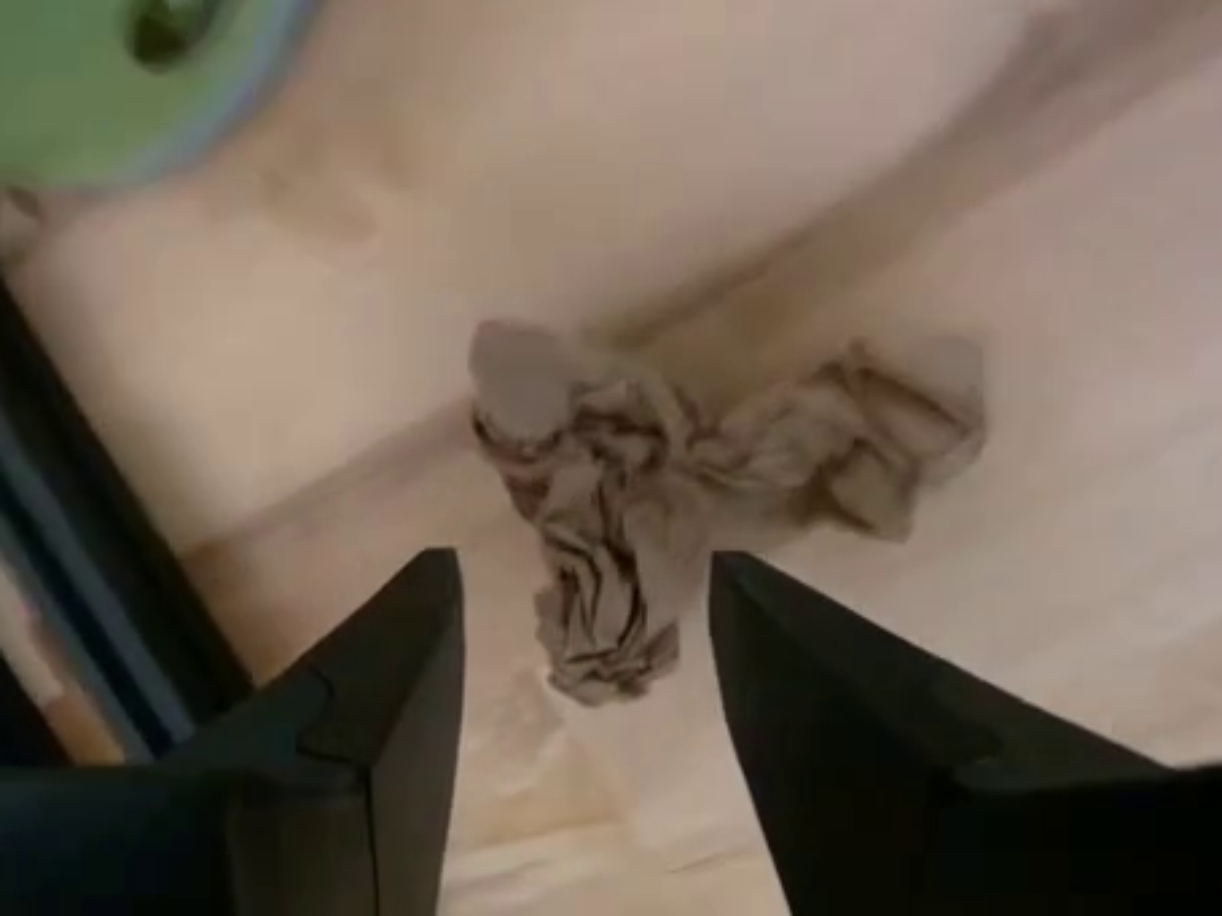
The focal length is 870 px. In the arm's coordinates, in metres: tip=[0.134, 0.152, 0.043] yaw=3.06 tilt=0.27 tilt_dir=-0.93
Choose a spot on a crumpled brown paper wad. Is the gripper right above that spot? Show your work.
Crumpled brown paper wad: at (686, 490)
Spot straight below the gripper: (615, 539)
Error right in the picture ≈ 0.010 m
Error up in the picture ≈ 0.007 m
Picture right, in the arm's axes = (cos(yaw), sin(yaw)) = (cos(3.06), sin(3.06)) = (-0.997, 0.082)
Picture up, in the arm's axes = (-sin(yaw), cos(yaw)) = (-0.082, -0.997)
Move = error right * picture right + error up * picture up = 0.010 * (-0.997, 0.082) + 0.007 * (-0.082, -0.997) = (-0.011, -0.006) m
Target = tip + move = (0.134, 0.152) + (-0.011, -0.006) = (0.123, 0.146) m
Distance to move = sqrt((-0.011)^2 + (-0.006)^2) = 0.013 m
Lined up (within 0.02 m)? 0.013 < 0.02, so yes
